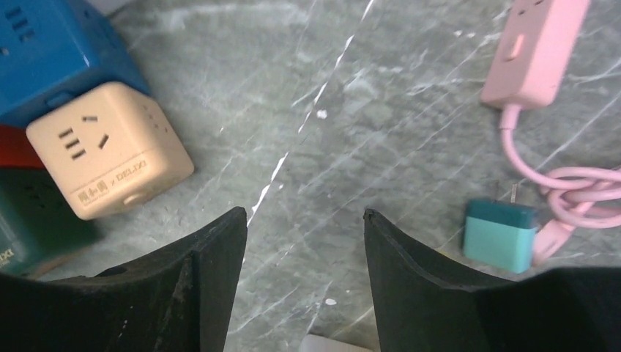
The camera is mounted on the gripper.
Input: Is the teal adapter at pixel [500, 235] located right of the jaws in this frame? True or false?
Output: true
Input: Using the beige cube at pixel [109, 150] as the anchor, say whether the teal adapter at pixel [500, 235] is right or left of it in the image.
Output: right
Input: Can you tell me whether moving the gripper 2 in forward would bring its fingertips beyond the teal adapter at pixel [500, 235]? True or false?
Output: true
Input: If the gripper travels 3 in the way it's pointing, do its fingertips pass the point level with the beige cube at pixel [109, 150]? True or false?
Output: true
Input: In the image, going from the teal adapter at pixel [500, 235] to the beige cube at pixel [109, 150], is the direction up or down?
Output: up
